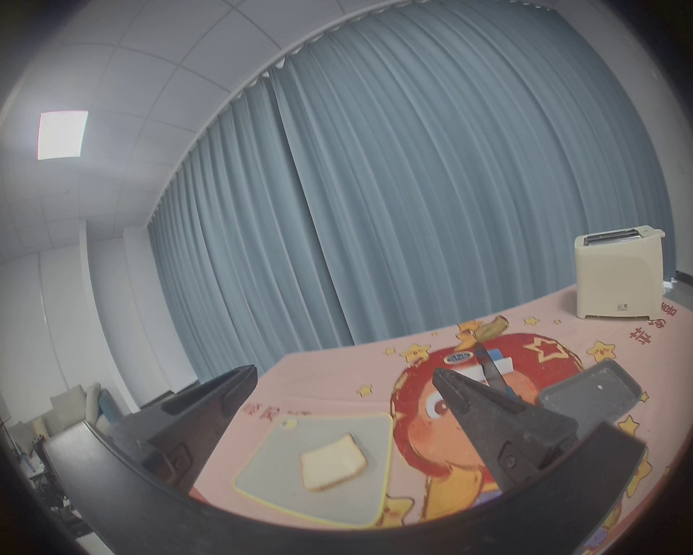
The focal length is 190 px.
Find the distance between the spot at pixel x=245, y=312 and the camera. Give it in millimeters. ~1512 mm
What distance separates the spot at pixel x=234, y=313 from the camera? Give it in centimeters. ~156.9 cm
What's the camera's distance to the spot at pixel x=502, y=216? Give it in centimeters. ~73.1 cm
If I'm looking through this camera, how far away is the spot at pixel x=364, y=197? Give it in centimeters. ~100.1 cm
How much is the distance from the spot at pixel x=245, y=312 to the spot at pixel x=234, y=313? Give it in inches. ~6.7 in
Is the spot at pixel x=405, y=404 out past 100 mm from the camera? yes
